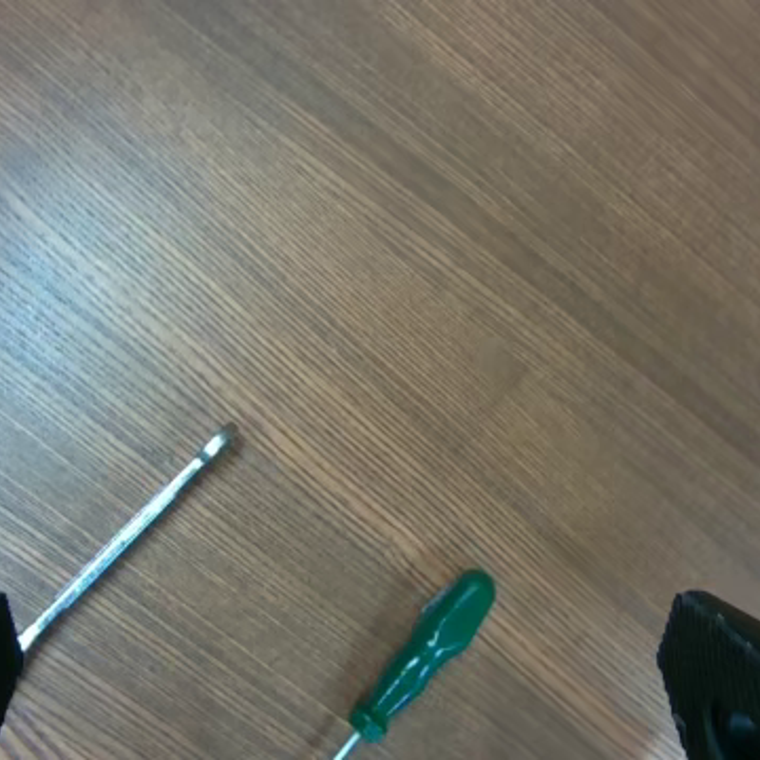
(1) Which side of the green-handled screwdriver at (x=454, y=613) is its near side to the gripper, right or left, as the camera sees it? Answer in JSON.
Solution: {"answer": "left"}
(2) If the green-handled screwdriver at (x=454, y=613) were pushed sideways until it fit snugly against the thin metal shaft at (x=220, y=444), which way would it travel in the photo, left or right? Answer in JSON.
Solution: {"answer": "left"}
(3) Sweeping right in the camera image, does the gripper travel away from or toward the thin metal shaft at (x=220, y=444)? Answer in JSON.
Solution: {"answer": "away from"}
